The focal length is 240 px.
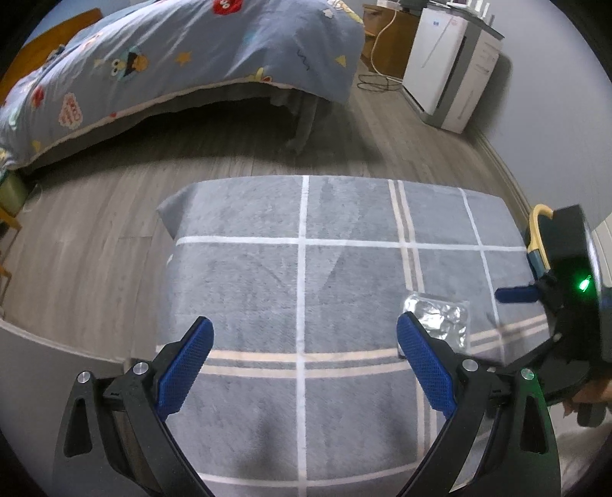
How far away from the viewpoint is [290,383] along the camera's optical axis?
18.1 cm

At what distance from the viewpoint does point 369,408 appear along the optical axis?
0.173 metres

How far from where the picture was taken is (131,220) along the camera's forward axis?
50.5cm

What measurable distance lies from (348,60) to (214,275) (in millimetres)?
578

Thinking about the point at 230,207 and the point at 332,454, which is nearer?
the point at 332,454

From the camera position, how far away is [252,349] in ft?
0.629

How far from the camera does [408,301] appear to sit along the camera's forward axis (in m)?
0.225

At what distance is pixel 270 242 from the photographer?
0.797ft

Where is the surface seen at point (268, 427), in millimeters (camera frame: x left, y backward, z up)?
(33, -159, -150)

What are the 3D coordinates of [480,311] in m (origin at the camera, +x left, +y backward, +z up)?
(-0.210, -0.220, -0.071)

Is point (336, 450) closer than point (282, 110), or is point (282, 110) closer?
point (336, 450)

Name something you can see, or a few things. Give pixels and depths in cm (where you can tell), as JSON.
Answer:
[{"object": "green light", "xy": [585, 284]}, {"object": "wood floor", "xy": [390, 121], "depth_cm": 81.0}, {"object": "white appliance", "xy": [447, 64]}, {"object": "wooden cabinet", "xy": [389, 34]}, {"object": "foil wrapper", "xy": [439, 317], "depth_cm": 21.8}, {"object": "rug", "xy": [267, 275], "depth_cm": 22.6}]

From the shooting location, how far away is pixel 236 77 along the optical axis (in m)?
0.449

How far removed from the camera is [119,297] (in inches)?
16.04

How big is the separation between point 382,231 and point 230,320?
7.44 inches

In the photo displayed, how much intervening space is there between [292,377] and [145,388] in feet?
0.492

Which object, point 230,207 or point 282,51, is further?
point 282,51

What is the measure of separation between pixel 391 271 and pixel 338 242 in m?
0.066
